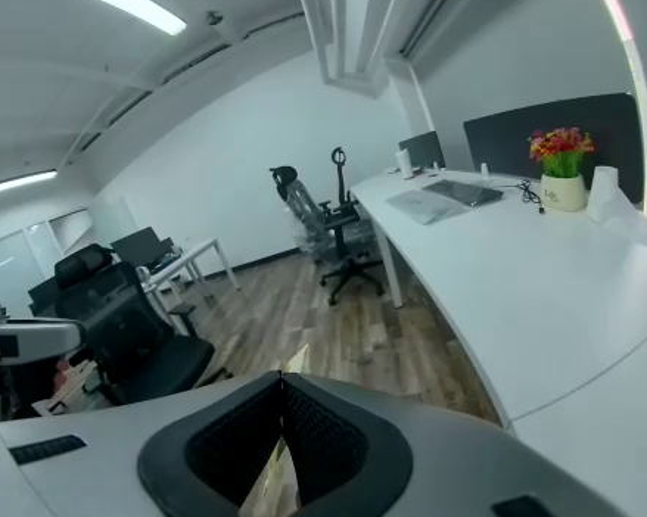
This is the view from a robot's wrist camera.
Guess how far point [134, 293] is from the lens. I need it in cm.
99.3 cm.
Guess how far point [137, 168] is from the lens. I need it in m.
2.750 m.
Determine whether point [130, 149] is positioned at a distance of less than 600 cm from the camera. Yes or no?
Yes.
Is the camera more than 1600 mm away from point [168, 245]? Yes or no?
Yes.
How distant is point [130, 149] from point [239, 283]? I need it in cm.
296.0 cm.
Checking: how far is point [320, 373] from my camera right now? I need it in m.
1.180 m.
